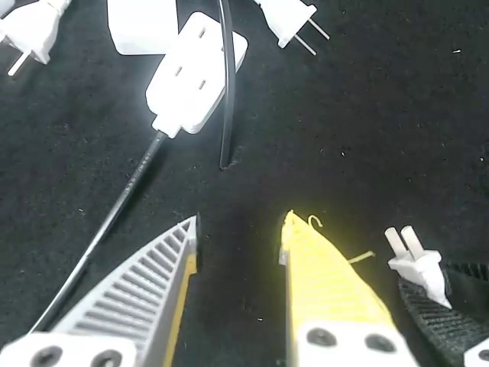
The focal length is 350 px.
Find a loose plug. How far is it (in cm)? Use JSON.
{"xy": [35, 27], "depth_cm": 15.1}
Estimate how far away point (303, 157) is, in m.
0.175
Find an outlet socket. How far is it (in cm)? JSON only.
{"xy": [184, 83], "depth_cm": 15.0}
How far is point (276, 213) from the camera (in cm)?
16.9
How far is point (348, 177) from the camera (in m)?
0.177
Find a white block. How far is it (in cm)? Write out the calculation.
Pixel: (141, 27)
Edges: (109, 27), (177, 27)
Size in the image = 177 - 109 = 68 px
Physical size ≈ 2.9 cm
Distance = focal length * physical size / size in the image = 350 * 2.9 / 68 = 14.9 cm
